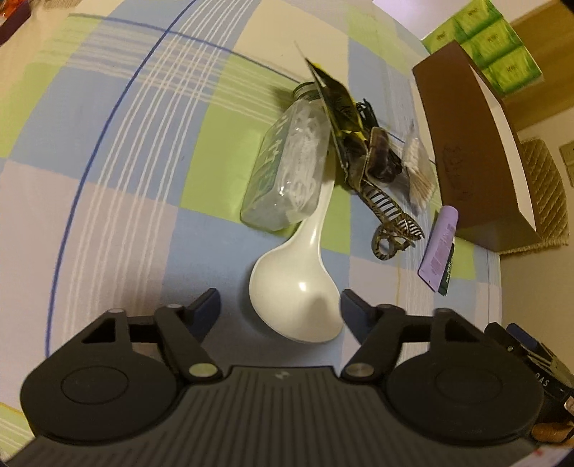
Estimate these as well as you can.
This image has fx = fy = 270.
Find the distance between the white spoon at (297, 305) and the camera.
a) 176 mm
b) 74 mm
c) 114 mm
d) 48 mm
a
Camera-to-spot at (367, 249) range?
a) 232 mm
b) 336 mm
a
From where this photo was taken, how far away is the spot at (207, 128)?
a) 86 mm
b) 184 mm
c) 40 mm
b
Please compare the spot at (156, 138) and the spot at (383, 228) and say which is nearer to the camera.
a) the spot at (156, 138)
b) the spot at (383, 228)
a
